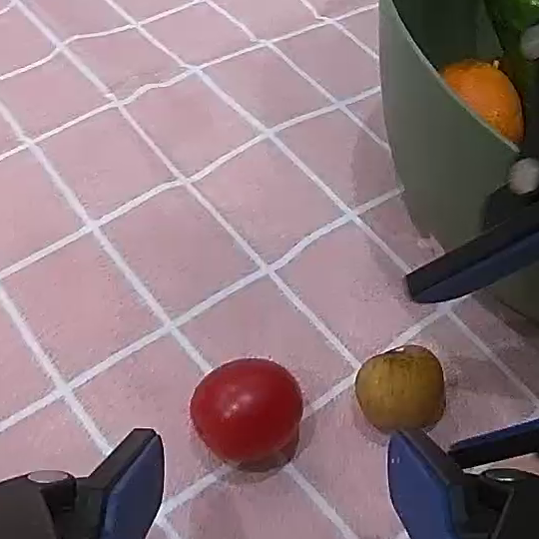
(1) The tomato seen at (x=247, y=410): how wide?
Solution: 3.0 centimeters
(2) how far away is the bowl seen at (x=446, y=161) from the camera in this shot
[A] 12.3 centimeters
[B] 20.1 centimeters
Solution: [B] 20.1 centimeters
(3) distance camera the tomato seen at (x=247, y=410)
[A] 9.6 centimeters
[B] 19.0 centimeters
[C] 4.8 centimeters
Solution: [B] 19.0 centimeters
